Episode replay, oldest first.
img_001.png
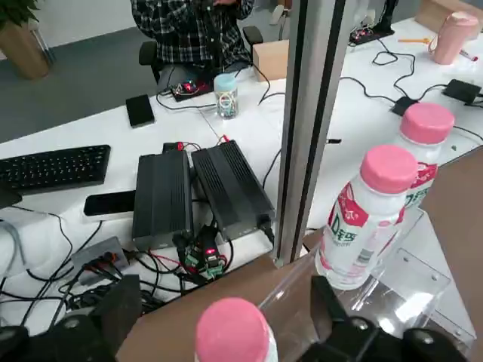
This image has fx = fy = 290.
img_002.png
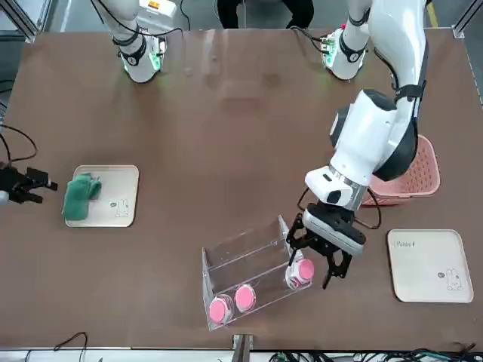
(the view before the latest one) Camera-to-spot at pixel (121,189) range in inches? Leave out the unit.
29.5
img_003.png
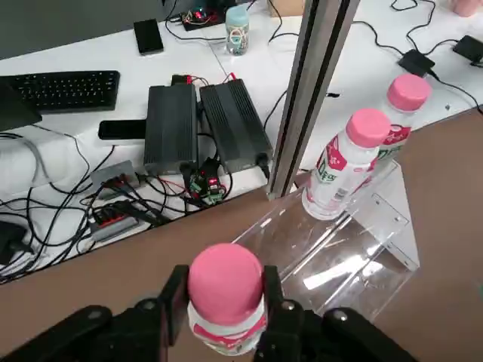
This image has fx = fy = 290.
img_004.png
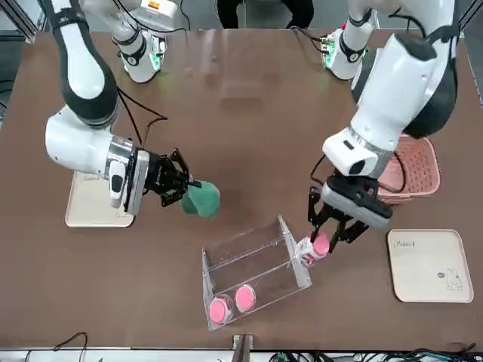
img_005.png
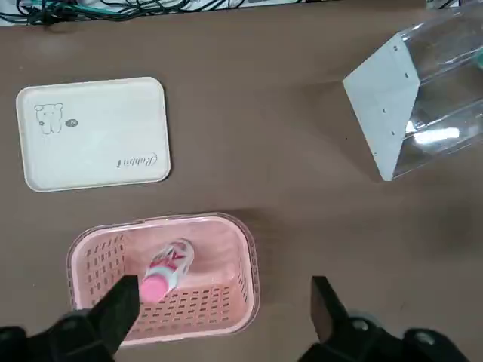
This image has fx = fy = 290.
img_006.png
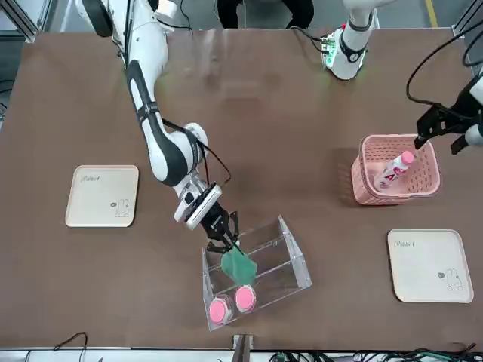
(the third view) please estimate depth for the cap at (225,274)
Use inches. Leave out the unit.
5.6
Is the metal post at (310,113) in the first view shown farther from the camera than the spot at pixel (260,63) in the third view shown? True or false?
false
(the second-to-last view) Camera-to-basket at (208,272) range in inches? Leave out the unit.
24.8
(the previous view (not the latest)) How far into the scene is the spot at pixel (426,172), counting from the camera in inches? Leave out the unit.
25.4
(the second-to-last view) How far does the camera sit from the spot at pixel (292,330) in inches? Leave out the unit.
25.4
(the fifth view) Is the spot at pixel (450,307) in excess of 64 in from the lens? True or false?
false
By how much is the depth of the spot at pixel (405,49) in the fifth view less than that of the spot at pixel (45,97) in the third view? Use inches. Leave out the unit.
15.2
